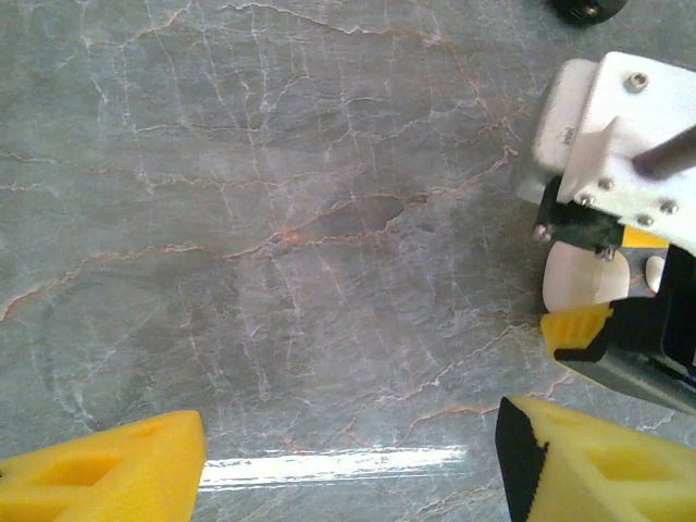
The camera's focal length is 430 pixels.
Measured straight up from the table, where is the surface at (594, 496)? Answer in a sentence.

Its height is 13.8 cm.

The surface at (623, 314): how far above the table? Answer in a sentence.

It's 6.6 cm up.

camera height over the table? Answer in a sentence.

The camera is at 18.1 cm.

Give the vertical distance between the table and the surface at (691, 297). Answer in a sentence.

Its height is 8.5 cm.

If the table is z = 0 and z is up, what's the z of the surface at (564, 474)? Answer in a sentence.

Its height is 13.1 cm.

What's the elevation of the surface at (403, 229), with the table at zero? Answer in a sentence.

Its height is 0.0 cm.

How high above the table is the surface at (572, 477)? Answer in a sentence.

It's 13.3 cm up.

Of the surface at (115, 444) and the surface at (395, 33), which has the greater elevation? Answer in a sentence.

It's the surface at (115, 444).

